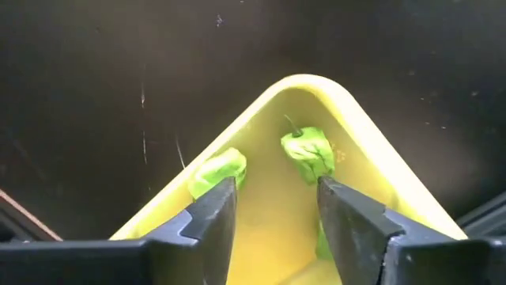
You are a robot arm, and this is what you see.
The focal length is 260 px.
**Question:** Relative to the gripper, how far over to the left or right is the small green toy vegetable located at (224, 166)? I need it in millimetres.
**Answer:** Just about 29mm to the left.

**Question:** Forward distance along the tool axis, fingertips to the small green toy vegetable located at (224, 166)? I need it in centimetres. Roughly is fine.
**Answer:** 3cm from the fingertips.

